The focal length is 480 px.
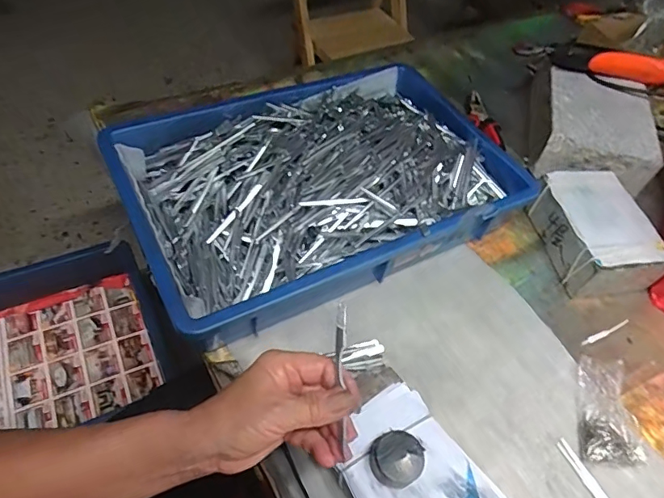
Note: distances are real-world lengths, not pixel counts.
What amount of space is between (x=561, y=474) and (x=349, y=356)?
21.4 centimetres

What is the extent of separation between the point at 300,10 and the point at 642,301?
0.978m

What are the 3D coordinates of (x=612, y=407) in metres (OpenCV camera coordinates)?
(0.260, 0.146, 0.444)

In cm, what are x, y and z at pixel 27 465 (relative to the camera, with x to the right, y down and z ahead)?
(-18.3, 13.0, 28.8)

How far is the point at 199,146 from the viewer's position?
51.7cm

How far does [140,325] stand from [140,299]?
0.064 m

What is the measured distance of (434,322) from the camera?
0.509 metres

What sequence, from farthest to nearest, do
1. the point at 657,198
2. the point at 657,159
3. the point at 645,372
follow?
the point at 657,198, the point at 657,159, the point at 645,372

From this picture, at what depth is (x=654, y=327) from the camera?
21.13 inches

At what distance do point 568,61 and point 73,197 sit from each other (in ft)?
3.531

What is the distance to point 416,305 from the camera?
0.519 meters

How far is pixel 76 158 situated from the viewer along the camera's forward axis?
45.59 inches

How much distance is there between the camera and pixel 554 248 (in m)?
0.567

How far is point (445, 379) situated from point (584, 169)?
13.25 inches

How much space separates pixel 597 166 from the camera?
59.8 cm

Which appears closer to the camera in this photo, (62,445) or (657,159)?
(62,445)

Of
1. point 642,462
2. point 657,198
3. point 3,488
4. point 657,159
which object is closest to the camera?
point 3,488

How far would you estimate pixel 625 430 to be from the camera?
1.435 ft

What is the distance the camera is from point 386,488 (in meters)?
0.369

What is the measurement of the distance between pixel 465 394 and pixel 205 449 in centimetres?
26.7

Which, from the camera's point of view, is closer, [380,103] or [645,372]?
[645,372]

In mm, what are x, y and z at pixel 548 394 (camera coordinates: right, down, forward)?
(211, 142, 467)

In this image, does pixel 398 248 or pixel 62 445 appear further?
pixel 398 248
